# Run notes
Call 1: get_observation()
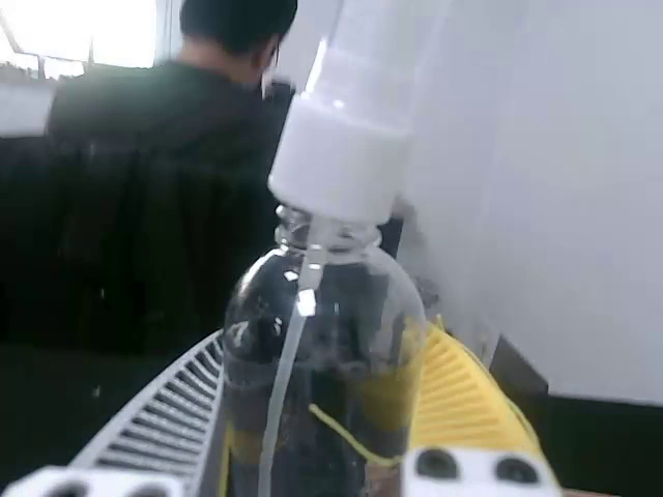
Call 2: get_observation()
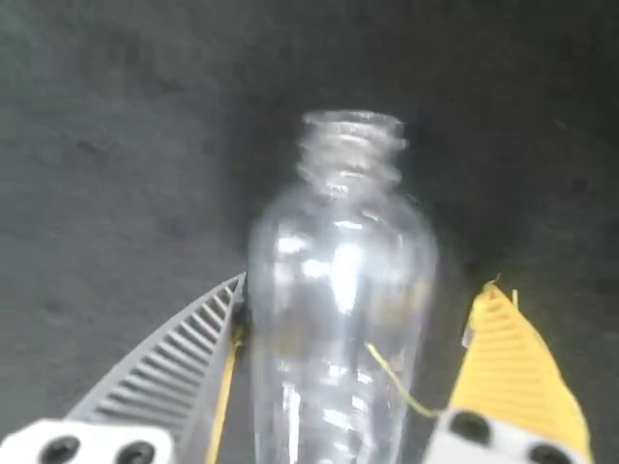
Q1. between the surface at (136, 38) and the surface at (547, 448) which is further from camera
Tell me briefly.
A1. Looks like the surface at (136, 38).

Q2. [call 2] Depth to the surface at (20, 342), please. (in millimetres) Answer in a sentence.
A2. It's 162 mm away.

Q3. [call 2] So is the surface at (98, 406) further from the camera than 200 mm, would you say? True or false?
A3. false

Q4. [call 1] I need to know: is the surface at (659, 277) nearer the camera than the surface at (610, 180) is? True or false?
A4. true

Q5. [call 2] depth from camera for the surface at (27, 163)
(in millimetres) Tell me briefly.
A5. Around 137 mm.

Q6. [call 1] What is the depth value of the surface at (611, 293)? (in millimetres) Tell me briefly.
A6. Roughly 926 mm from the viewpoint.

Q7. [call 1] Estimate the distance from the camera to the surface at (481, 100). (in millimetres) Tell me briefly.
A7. About 1465 mm.

